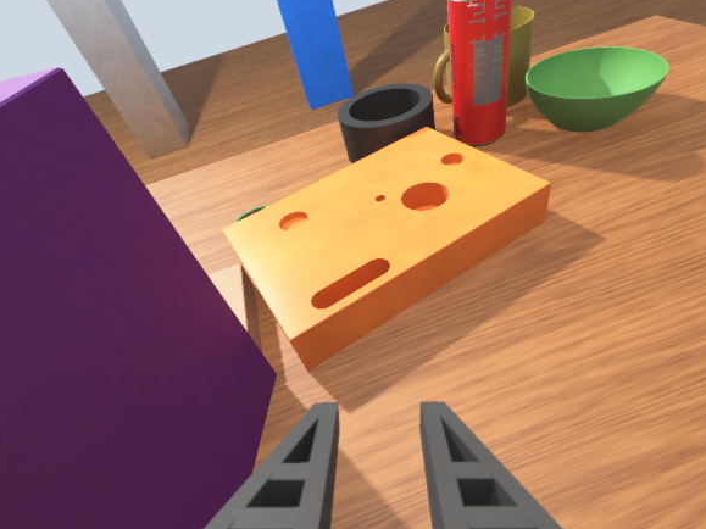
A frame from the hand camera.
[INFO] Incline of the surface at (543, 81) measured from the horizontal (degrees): 62
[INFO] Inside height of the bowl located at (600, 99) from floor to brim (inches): 1.5
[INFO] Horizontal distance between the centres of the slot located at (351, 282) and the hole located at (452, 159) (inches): 6.1
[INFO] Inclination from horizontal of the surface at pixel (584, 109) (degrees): 70
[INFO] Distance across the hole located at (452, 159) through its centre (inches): 0.8
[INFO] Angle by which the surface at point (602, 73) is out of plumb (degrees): 33
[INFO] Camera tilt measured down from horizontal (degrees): 42
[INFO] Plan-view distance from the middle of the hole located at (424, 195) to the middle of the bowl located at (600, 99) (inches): 8.9
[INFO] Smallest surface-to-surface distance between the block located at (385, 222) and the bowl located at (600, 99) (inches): 3.7
